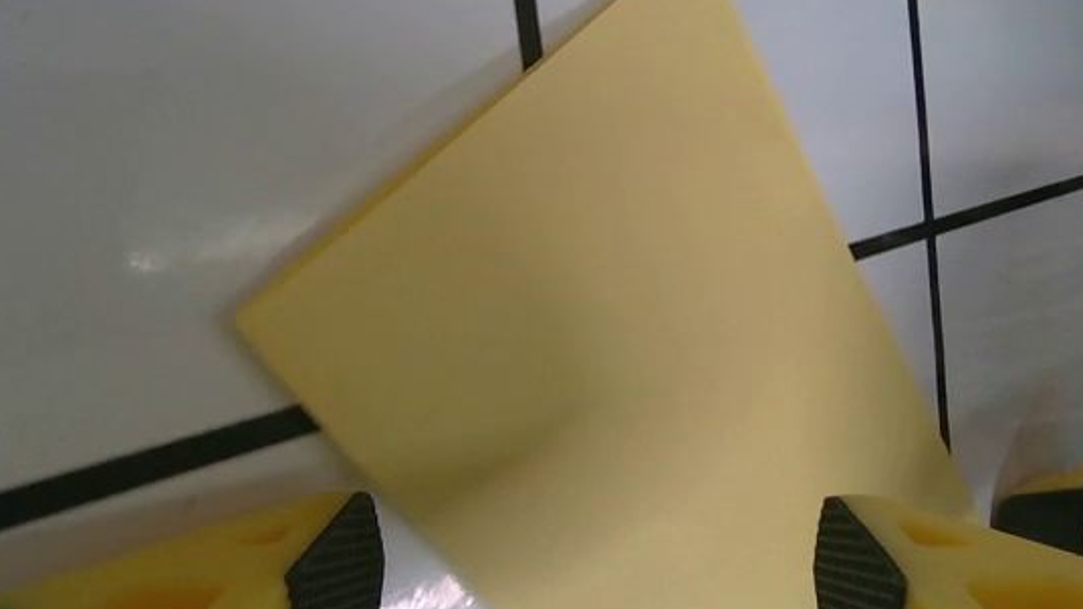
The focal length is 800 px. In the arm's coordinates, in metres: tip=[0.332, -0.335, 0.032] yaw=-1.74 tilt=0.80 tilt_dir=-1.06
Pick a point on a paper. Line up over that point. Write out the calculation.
Paper: pixel (612, 337)
Where the gripper would land: (500, 487)
Offset right in the image ≈ 0.019 m
Offset up in the image ≈ 0.019 m
Image right, in the arm's axes = (cos(yaw), sin(yaw)) = (cos(-1.74), sin(-1.74)) = (-0.168, -0.986)
Image up, in the arm's axes = (-sin(yaw), cos(yaw)) = (0.986, -0.168)
Move = offset right × image right + offset up × image up = 0.019 × (-0.168, -0.986) + 0.019 × (0.986, -0.168) = (0.016, -0.022) m
Target = tip + move = (0.332, -0.335) + (0.016, -0.022) = (0.348, -0.357) m
Distance to move = √(0.016² + (-0.022)²) = 0.027 m
Lined up already (within 0.02 m)? 0.027 ≥ 0.02, so no
